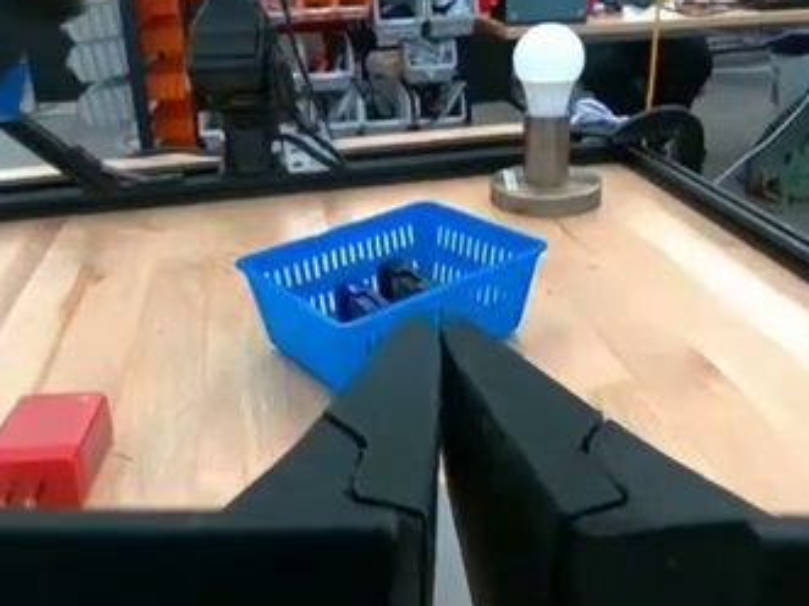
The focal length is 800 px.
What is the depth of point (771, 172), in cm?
270.0
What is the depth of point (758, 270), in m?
0.538
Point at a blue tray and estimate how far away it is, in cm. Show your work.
Pixel: (306, 333)
Opposite edges: (268, 330), (543, 244)
Apparent size = sqrt((543 - 268)^2 + (330 - 244)^2) = 288 px
Real size ≈ 16.7 cm
Depth = focal length * real size / apparent size = 800 * 16.7 / 288 = 46.4 cm
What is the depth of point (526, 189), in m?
0.670
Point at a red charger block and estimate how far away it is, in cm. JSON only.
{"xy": [45, 453], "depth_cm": 34.7}
